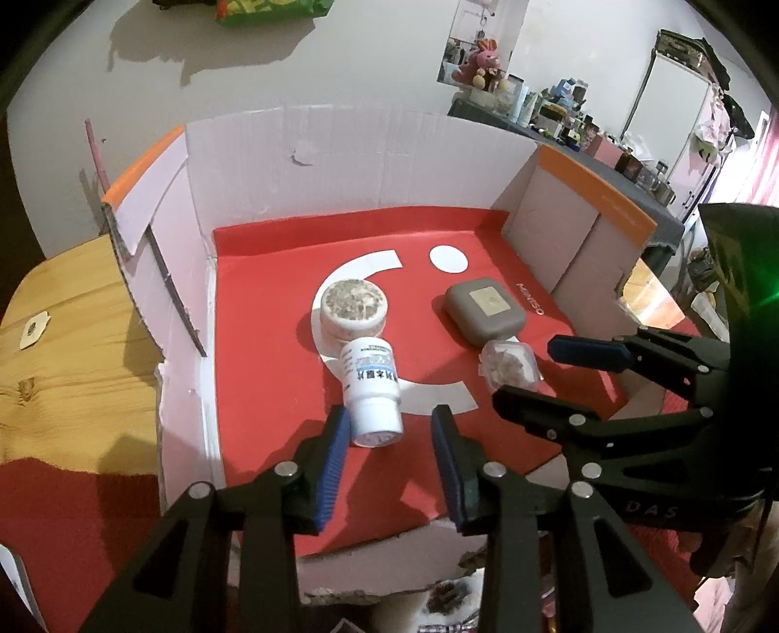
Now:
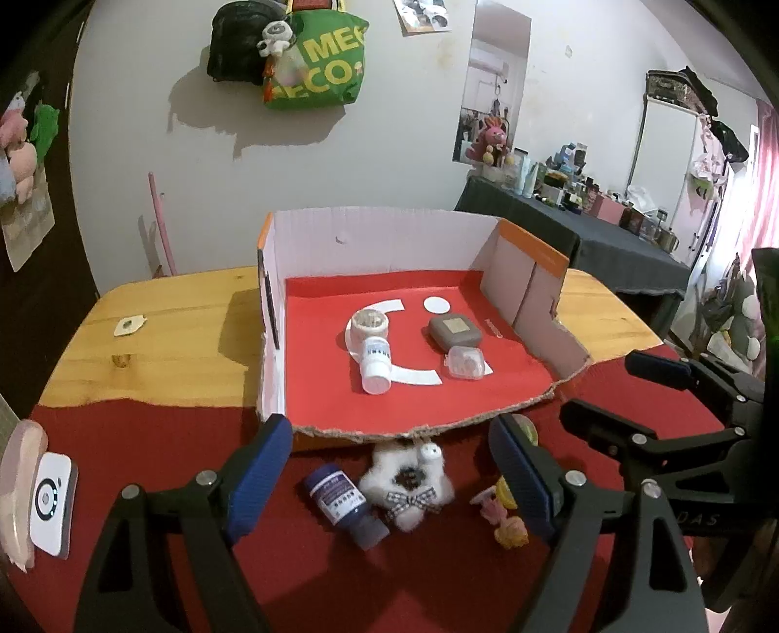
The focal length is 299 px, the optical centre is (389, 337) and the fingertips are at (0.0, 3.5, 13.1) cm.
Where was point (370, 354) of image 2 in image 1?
[362, 378]
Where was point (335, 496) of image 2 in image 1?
out of view
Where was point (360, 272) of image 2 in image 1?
[332, 211]
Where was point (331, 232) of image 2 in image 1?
[284, 145]
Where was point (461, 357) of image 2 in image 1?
[501, 356]
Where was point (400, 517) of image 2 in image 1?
out of view
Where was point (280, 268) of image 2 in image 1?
[202, 213]
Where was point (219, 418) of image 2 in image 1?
[133, 495]
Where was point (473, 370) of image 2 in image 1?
[520, 380]
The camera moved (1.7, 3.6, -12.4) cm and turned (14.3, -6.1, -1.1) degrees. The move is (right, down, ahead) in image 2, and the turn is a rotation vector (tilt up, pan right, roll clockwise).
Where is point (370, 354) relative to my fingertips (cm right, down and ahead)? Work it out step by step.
Same point in image 1: (362, 378)
Lens distortion: small
Without the rotation = (362, 378) rotated by (-14.3, 6.1, 1.1) degrees = (392, 458)
Disparity in y = 458 − 354 = 104 px
Pixels from centre = 458 − 337 = 121 px
Depth = (focal length × move down − pixels from centre × move ahead) ÷ disparity = (299 × 3.6 − 121 × (-12.4)) ÷ 104 = (1076.4 − (-1500.4)) ÷ 104 = 2576.8 ÷ 104 = 24.8 cm
Right of the camera = (x − centre x) × depth ÷ focal length = (370 − 389) × 24.8 ÷ 299 = -1.6 cm
Down from the camera = (y − centre y) × depth ÷ focal length = (354 − 337) × 24.8 ÷ 299 = 1.4 cm
From the fingertips = (right, down, depth) − fingertips = (-1.6, 1.4, 24.8) − (0.0, 3.5, 13.1) = (-1.6, -2.1, 11.7) cm
Between the fingers? no
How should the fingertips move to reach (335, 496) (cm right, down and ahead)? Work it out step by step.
Same point in image 1: out of view, so can't triangulate
Estimated depth ≈ 15.5 cm
Right of the camera ≈ -3.2 cm
Down from the camera ≈ 9.3 cm
From the fingertips = (right, down, depth) − fingertips = (-3.2, 9.3, 15.5) − (0.0, 3.5, 13.1) = (-3.2, 5.8, 2.4) cm
Between the fingers? no
